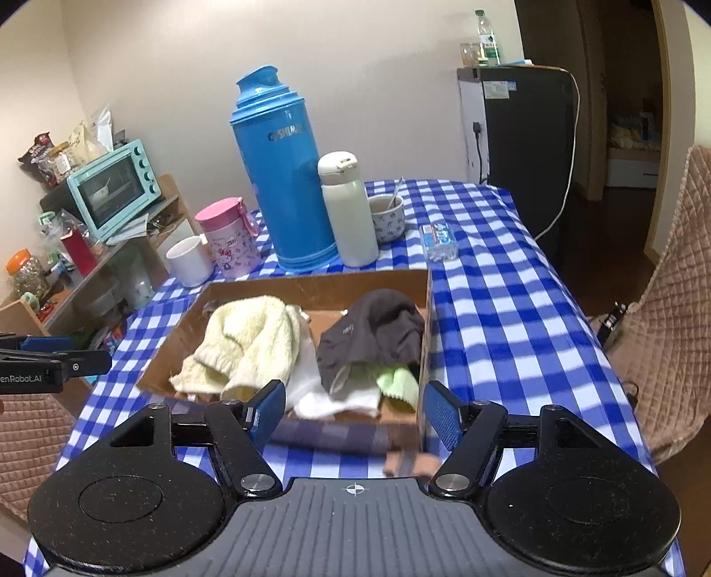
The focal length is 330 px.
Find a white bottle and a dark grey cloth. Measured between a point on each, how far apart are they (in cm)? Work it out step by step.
White bottle: pixel (341, 183), depth ≈ 46.2 cm
Dark grey cloth: pixel (381, 329), depth ≈ 35.6 cm
Difference across the image ≈ 21.0 cm
Depth difference = 46.2 - 35.6 = 10.6 cm
Distance = √(difference across the image² + depth difference²) = √(21.0² + 10.6²) = 23.5 cm
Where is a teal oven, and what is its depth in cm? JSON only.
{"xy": [114, 187], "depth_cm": 100.1}
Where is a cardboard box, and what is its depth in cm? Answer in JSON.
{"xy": [324, 295], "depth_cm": 45.4}
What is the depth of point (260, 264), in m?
0.632
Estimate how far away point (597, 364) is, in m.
0.302
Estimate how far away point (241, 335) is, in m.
0.360
